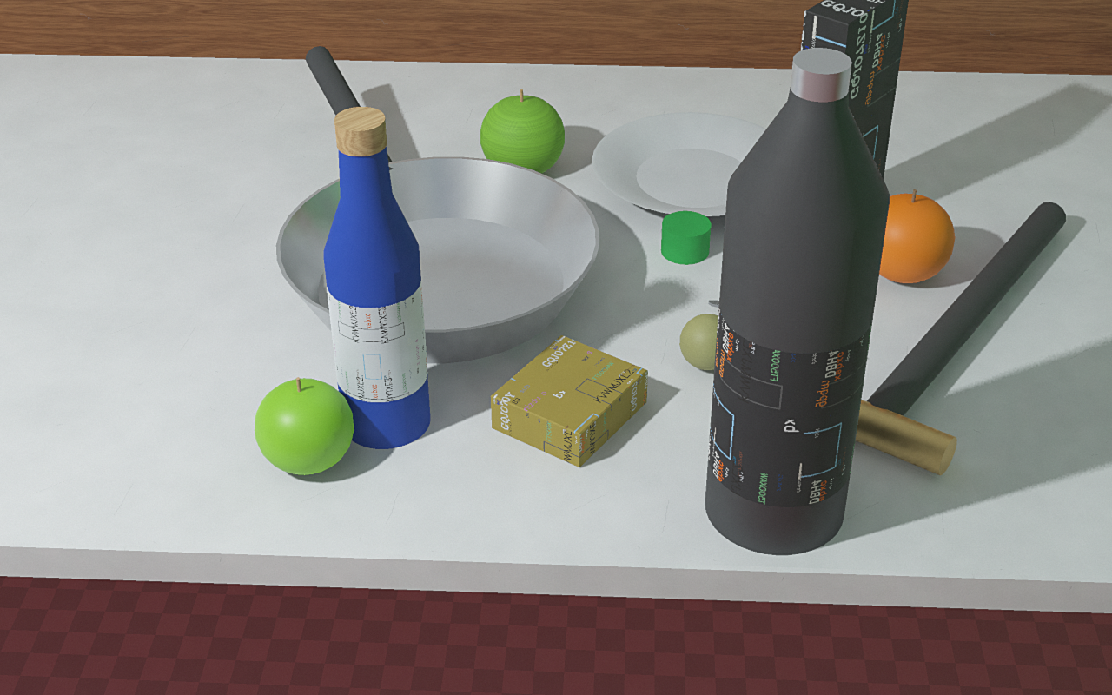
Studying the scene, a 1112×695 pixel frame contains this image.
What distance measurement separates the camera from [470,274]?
120.0 cm

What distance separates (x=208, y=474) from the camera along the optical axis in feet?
3.352

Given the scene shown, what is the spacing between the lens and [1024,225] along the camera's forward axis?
121.6 cm

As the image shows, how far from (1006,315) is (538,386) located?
1.203ft

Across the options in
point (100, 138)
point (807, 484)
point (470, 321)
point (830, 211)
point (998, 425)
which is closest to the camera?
point (830, 211)

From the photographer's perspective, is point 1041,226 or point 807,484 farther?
point 1041,226

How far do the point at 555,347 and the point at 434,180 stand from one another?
9.59 inches

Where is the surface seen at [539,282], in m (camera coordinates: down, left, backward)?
(-0.049, 0.013, -1.190)

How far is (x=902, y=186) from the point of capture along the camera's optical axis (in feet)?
4.295

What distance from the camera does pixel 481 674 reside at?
1.712 m

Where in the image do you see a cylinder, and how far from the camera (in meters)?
(685, 237), 1.201 meters

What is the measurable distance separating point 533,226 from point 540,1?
1.283 feet

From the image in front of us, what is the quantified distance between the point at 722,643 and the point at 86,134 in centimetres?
87.2

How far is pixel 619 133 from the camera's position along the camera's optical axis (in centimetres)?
134.7

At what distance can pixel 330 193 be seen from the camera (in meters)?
1.226

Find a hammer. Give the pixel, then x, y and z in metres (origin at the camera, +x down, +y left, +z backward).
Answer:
(943, 346), at (-0.001, -0.270, -1.091)

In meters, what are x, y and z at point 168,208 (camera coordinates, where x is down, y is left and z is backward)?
(-0.114, 0.318, -1.286)

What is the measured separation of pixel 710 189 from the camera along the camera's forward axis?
4.258 feet

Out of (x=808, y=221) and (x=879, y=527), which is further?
(x=879, y=527)
